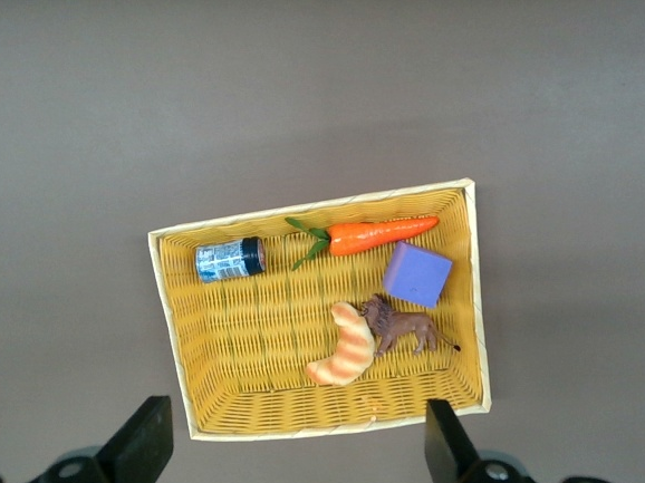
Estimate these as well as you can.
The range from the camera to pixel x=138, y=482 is 5 in.
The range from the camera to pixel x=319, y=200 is 22 in.
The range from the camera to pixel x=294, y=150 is 22 in.
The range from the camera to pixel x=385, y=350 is 22 in.
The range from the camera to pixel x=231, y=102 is 22 in.
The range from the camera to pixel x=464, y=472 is 4 in.
